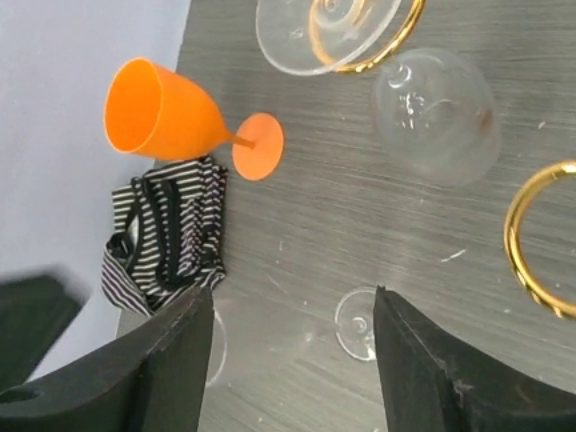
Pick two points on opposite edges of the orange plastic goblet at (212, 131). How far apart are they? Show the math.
Actual size ≈ 18.3 cm
Edge pixels: (107, 97), (282, 155)
Apparent size = √((282 - 107)² + (155 - 97)²) = 184 px
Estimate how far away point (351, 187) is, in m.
0.503
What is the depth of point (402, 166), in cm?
47.3
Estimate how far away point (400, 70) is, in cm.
47.6
